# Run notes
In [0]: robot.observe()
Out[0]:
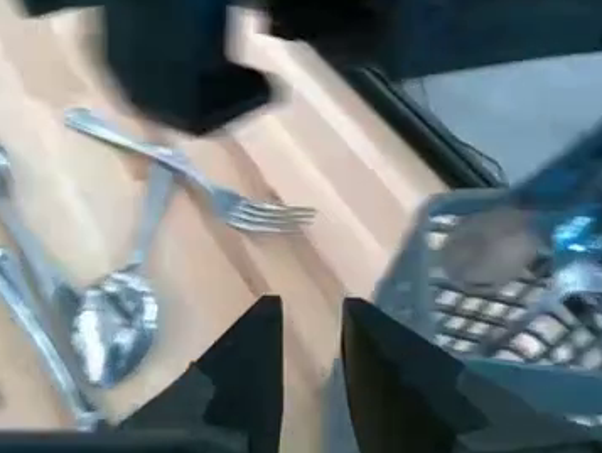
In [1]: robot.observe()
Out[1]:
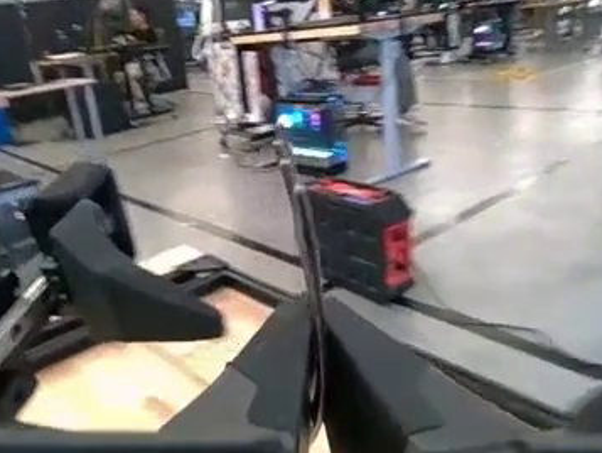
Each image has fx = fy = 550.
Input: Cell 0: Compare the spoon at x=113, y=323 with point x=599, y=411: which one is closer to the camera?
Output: point x=599, y=411
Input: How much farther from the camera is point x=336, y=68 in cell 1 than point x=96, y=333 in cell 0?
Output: 352.5 centimetres
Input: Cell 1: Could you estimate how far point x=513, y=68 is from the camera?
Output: about 552.2 centimetres
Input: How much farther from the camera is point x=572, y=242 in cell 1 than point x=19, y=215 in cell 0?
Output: 208.0 centimetres
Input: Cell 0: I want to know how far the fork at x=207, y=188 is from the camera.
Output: about 36.5 centimetres
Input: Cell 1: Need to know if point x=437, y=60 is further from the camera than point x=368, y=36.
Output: yes
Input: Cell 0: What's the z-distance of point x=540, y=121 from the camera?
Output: about 209.7 centimetres
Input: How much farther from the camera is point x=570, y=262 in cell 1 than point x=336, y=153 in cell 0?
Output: 180.3 centimetres
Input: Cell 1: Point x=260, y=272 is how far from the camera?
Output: about 246.2 centimetres
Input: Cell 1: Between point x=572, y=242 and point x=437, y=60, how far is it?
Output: about 385.7 centimetres
